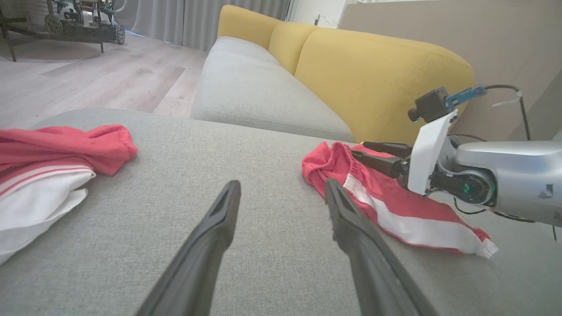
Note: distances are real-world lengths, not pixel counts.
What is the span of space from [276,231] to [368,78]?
75.6cm

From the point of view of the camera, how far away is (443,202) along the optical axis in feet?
1.312

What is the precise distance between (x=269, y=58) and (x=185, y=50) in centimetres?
170.2

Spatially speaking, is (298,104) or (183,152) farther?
(298,104)

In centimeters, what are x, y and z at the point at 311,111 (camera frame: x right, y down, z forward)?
(11.6, -14.1, 76.3)

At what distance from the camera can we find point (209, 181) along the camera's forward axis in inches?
11.15

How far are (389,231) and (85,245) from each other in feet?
1.102

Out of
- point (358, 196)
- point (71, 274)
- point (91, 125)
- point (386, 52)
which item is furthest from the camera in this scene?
point (386, 52)

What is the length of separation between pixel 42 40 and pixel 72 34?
9.23 inches

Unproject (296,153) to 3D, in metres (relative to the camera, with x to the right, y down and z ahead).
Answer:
(0.033, 0.004, 0.408)

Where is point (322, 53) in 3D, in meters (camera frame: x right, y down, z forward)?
(0.247, -0.554, 1.210)

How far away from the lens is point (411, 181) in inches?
9.67

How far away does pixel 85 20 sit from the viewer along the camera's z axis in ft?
6.464

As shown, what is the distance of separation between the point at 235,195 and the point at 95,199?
21.6 cm

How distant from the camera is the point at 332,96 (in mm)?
1017

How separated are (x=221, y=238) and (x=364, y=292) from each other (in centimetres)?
5.0

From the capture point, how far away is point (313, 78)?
4.108 ft

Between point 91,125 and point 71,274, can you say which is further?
point 91,125

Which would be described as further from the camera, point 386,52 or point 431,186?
point 386,52

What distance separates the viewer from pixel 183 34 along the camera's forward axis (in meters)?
3.046

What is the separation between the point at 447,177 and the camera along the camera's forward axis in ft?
0.760

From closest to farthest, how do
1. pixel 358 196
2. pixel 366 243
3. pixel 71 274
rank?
pixel 366 243
pixel 71 274
pixel 358 196

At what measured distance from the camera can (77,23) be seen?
1.885 metres
